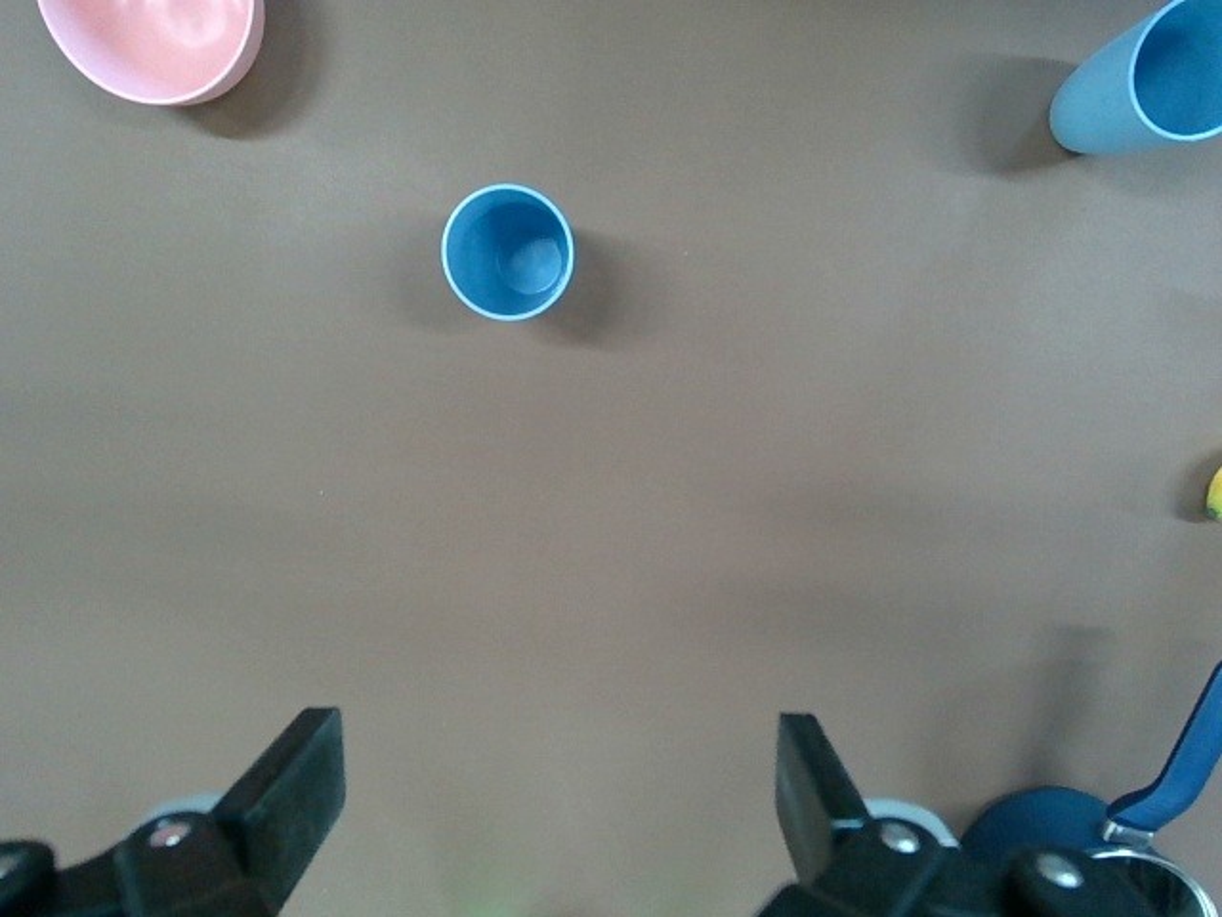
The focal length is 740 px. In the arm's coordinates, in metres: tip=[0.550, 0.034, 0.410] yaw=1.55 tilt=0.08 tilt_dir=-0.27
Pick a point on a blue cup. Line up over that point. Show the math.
Blue cup: at (506, 239)
Spot straight below the gripper: (606, 437)
Error right in the picture ≈ -0.068 m
Error up in the picture ≈ 0.147 m
Picture right, in the arm's axes = (cos(yaw), sin(yaw)) = (cos(1.55), sin(1.55)) = (0.021, 1.000)
Picture up, in the arm's axes = (-sin(yaw), cos(yaw)) = (-1.000, 0.021)
Move = error right * picture right + error up * picture up = -0.068 * (0.021, 1.000) + 0.147 * (-1.000, 0.021) = (-0.148, -0.065) m
New position = tip + move = (0.550, 0.034) + (-0.148, -0.065) = (0.402, -0.031) m
Distance to move = sqrt((-0.148)^2 + (-0.065)^2) = 0.162 m
Already lined up (within 0.02 m)? 0.162 >= 0.02, so no
